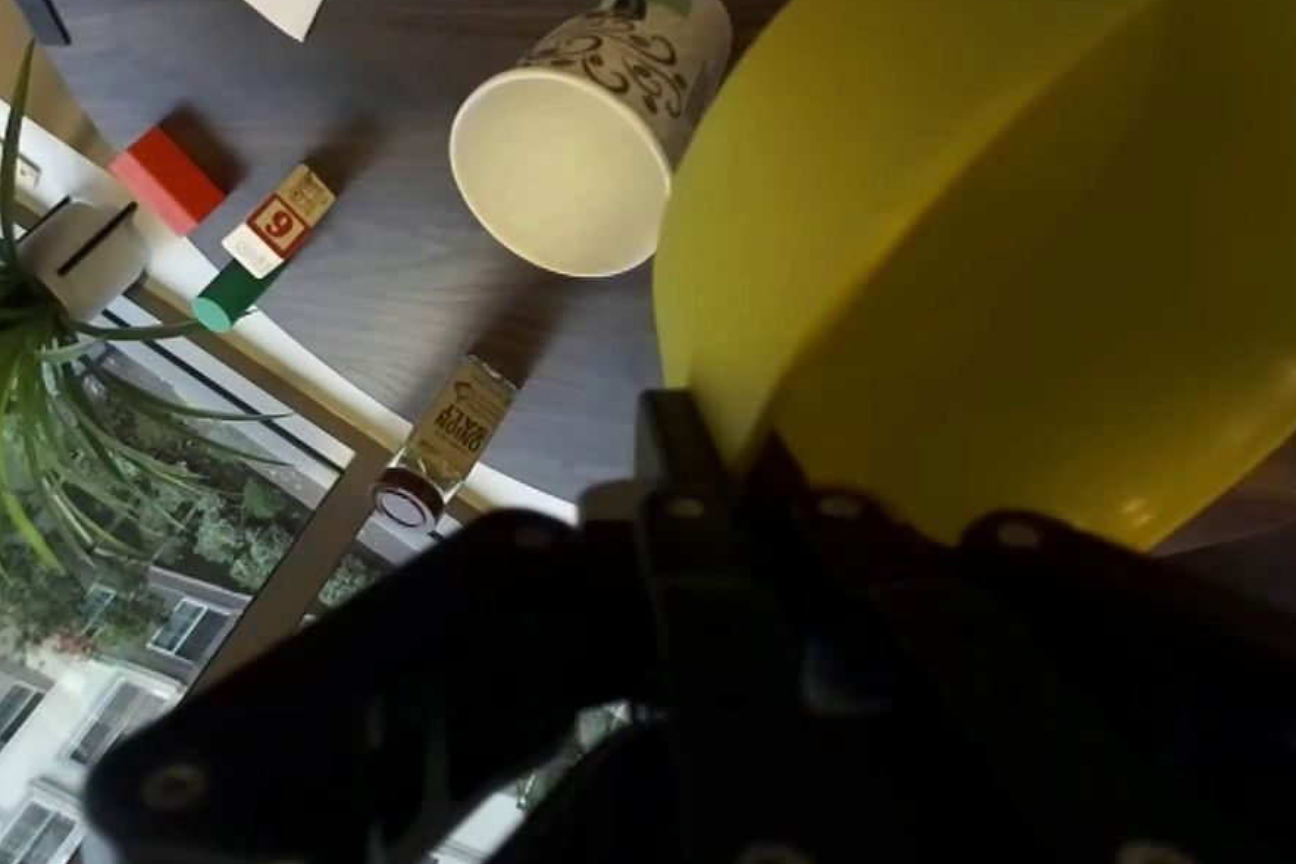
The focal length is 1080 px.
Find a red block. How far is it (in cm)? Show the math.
Location: (156, 168)
Opposite edges: (132, 145), (202, 220)
Span in pixels = √((202 − 132)² + (220 − 145)²) = 103 px
Physical span ≈ 5.9 cm
Depth = focal length × physical span ÷ span in pixels = 1080 × 5.9 ÷ 103 = 61.9 cm
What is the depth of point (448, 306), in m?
0.652
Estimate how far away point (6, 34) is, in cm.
105.6
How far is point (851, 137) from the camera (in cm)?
13.4
